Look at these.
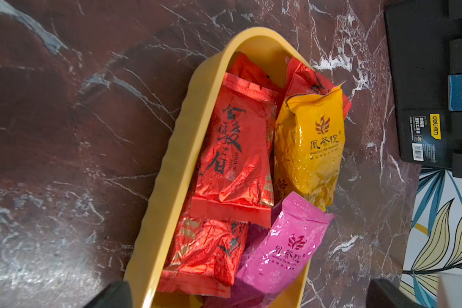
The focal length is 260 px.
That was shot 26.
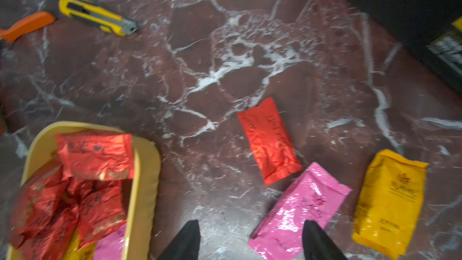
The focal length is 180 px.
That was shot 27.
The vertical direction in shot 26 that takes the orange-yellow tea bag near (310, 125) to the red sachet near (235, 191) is down.
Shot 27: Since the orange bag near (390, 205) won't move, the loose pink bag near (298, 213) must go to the right in the image to meet it.
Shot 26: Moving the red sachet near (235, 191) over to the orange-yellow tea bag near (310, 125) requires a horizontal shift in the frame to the right.
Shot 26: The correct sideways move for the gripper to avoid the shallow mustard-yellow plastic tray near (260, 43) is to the left.
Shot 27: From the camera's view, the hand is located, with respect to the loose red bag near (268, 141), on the left.
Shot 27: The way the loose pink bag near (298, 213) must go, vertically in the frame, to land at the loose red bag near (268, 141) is up.
